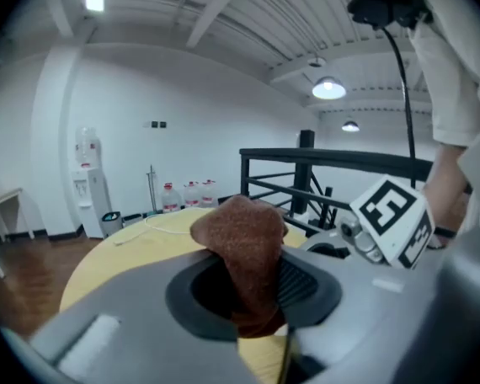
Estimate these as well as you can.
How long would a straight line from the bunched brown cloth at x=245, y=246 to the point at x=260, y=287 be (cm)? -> Just about 3.6 centimetres.
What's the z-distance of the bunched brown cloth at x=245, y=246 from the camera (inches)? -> 3.1 inches or so.
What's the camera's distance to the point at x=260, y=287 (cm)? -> The point at x=260, y=287 sits about 8.0 centimetres away.
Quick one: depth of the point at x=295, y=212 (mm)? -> Maybe 1721 millimetres.
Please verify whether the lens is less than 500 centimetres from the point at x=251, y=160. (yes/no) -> Yes
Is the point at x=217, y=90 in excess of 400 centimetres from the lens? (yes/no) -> No
